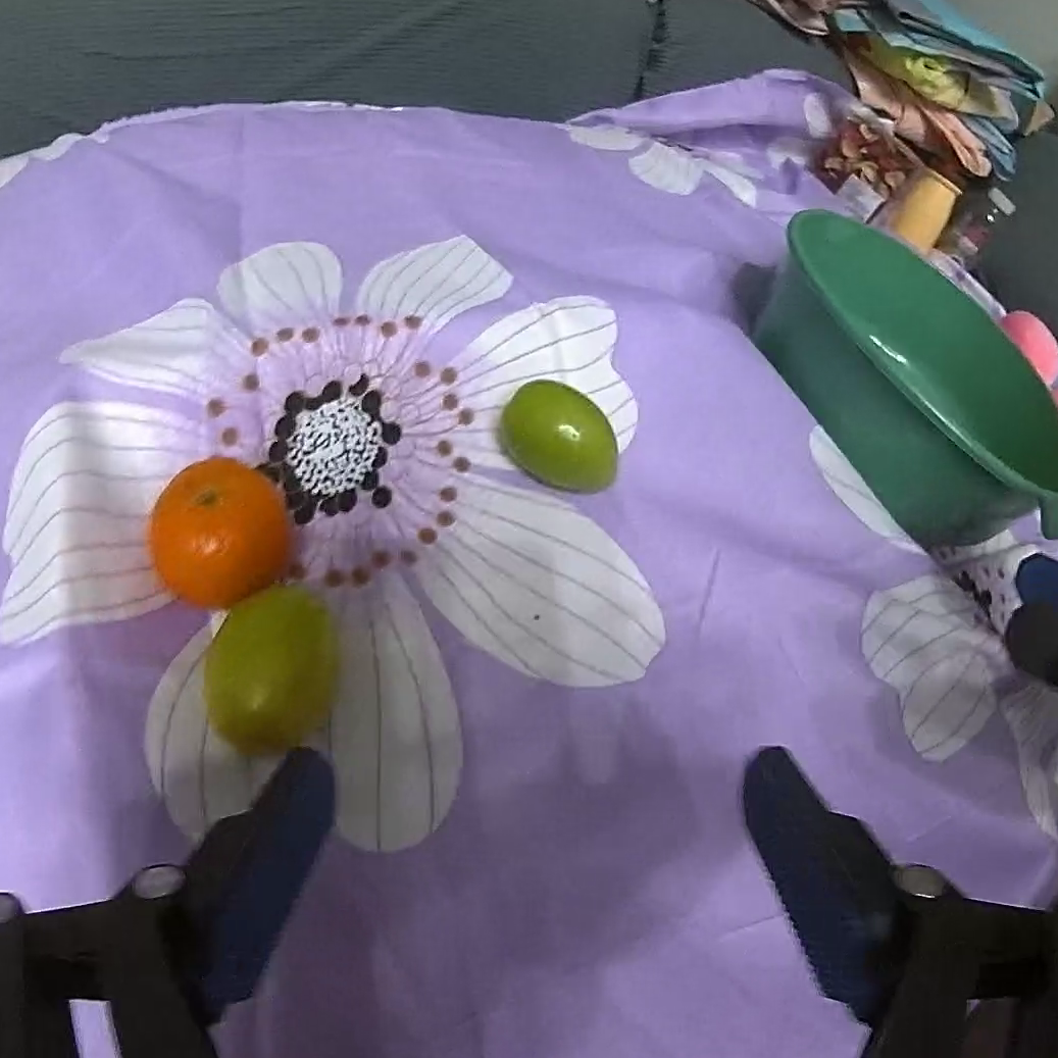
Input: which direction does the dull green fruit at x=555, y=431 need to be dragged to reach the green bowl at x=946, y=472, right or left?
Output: Right.
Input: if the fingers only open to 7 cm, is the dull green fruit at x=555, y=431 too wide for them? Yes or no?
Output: No.
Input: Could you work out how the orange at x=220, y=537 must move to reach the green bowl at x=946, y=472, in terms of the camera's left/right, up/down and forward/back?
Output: Right: 24.8 cm; up: 3.4 cm; forward: 7.0 cm.
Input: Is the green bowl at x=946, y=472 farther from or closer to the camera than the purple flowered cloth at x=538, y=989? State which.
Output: Farther.
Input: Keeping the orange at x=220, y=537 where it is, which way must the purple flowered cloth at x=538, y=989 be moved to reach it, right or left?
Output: Left.
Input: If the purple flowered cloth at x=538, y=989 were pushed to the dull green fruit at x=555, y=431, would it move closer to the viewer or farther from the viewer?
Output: Farther.
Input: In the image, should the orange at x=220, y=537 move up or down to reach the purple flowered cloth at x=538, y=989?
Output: Down.
